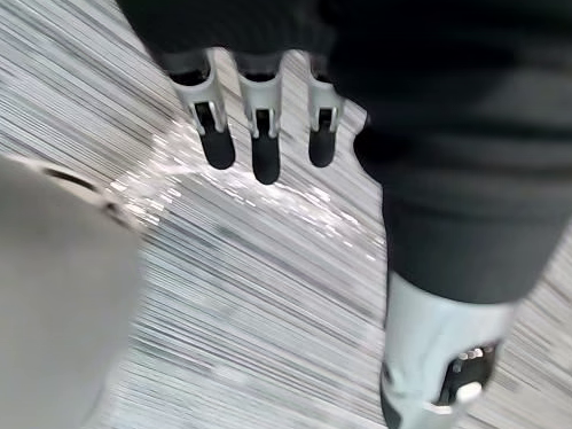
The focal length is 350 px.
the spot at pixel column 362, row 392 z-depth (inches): 26.3
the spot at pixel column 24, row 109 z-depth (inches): 18.9
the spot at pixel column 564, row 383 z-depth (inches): 35.8
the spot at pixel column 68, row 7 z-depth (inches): 19.7
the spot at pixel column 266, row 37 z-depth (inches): 3.3
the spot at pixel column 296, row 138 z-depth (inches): 24.4
